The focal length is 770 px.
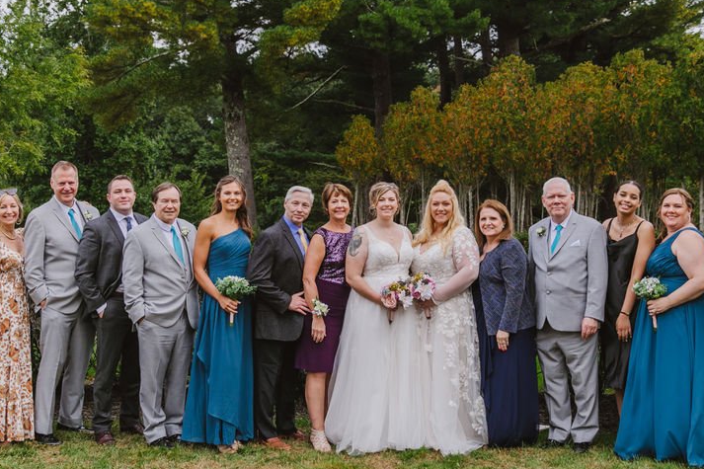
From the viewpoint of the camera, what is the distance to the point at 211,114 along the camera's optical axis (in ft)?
154

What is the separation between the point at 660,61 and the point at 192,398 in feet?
83.3

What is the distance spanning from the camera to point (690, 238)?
5780 mm

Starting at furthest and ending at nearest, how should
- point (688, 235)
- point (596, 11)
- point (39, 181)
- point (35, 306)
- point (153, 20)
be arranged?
1. point (39, 181)
2. point (596, 11)
3. point (153, 20)
4. point (35, 306)
5. point (688, 235)

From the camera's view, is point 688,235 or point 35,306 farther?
point 35,306

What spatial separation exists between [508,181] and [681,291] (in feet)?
53.8

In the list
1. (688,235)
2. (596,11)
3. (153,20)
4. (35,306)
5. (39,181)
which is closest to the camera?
(688,235)

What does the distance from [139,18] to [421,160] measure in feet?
31.9

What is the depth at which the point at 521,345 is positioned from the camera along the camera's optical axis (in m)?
6.38

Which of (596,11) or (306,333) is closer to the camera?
(306,333)

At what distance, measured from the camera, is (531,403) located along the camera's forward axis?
21.0 feet

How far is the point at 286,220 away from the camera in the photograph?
6480 mm

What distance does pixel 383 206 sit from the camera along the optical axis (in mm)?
6302

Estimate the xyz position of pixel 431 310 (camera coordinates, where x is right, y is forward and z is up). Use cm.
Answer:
(66, 636, -62)

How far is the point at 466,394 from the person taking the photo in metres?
6.30

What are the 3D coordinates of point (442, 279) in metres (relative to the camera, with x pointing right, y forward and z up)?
(0.76, 6.39, -0.38)

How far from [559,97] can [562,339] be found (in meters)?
15.0

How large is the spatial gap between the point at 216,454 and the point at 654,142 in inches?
591

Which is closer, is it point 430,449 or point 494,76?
point 430,449

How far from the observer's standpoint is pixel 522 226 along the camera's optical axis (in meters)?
21.1

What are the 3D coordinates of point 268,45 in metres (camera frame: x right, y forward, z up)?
(-2.11, 19.17, 4.75)

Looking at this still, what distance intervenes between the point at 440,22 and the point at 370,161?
587cm

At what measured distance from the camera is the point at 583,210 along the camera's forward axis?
67.9 ft
